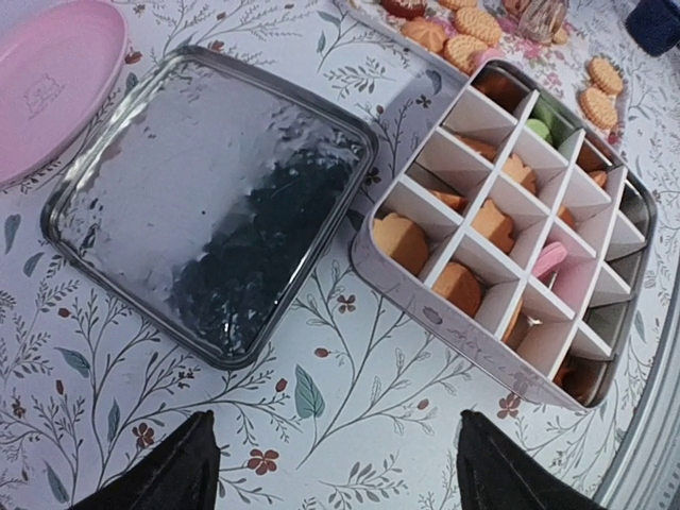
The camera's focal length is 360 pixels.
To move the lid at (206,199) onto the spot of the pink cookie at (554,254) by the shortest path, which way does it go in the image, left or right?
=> Right.
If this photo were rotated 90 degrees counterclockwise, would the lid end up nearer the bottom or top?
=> Bottom.
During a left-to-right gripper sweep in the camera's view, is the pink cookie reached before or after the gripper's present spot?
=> After.
